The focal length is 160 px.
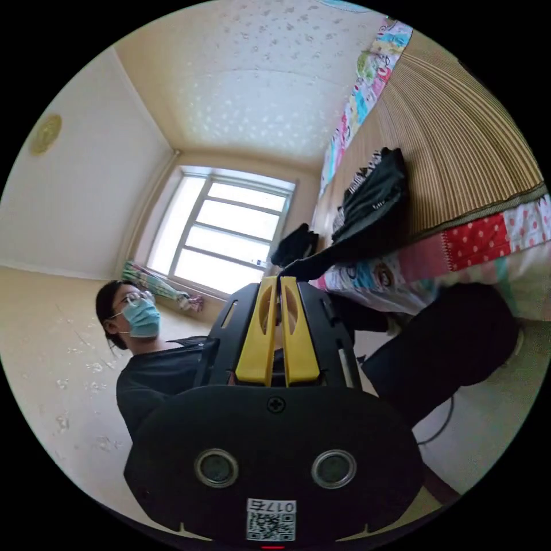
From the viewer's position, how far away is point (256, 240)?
2.055 metres

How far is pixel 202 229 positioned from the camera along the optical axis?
6.937 ft

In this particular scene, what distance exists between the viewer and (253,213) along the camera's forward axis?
2.117 meters

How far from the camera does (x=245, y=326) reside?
0.259 ft

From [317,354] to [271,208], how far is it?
232.4cm

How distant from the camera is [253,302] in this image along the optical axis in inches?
3.67

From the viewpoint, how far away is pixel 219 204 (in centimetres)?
214.1

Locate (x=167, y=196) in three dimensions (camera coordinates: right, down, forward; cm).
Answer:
(-173.8, -136.4, 205.5)

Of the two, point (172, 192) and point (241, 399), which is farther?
point (172, 192)

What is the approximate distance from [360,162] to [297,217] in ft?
4.499

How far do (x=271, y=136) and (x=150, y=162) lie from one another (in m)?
1.870

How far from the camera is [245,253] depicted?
2.060 m

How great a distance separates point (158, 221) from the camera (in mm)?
2073

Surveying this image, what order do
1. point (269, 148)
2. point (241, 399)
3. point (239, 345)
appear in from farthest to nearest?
point (269, 148), point (239, 345), point (241, 399)

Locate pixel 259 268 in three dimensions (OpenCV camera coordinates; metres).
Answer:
(-0.191, -0.142, 1.996)

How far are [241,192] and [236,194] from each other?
85mm

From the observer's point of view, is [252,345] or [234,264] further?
[234,264]

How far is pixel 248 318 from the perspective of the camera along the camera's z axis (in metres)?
0.083

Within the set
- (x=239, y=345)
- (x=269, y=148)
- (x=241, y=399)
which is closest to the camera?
(x=241, y=399)

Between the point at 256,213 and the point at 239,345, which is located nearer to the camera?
the point at 239,345

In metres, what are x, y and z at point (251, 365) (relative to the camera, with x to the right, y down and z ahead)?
(-0.010, 0.036, 0.062)

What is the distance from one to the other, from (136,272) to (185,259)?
2.384ft

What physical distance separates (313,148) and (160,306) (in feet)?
9.005
